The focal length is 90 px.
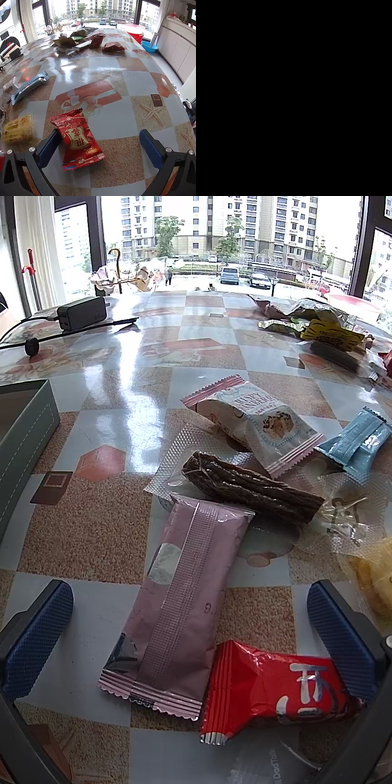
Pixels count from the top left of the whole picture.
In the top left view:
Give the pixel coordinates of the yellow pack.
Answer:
(17,129)

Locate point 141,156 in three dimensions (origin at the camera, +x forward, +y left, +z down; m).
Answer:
(0.089, -0.053, 0.070)

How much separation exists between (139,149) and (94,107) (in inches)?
3.33

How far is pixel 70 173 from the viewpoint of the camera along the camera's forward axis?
0.257 ft

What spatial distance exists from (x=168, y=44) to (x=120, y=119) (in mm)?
1776

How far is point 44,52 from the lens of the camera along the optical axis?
0.264 m

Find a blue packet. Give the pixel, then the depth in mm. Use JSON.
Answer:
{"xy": [30, 87], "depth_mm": 142}

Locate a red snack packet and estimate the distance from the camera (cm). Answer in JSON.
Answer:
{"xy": [78, 140], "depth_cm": 8.9}

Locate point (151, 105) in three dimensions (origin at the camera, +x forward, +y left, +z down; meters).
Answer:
(0.131, -0.085, 0.011)

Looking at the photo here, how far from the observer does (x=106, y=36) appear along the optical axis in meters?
0.323

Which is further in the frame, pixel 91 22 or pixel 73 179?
pixel 91 22

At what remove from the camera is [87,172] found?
0.263 ft

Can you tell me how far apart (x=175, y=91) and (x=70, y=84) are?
214 mm

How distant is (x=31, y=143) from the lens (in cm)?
9.5

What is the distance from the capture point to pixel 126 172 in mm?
78

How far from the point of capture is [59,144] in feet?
0.326

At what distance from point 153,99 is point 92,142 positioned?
120 mm

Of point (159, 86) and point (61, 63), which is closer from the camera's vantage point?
point (159, 86)

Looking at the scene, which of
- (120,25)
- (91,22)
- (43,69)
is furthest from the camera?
(91,22)

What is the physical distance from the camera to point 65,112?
0.417 ft
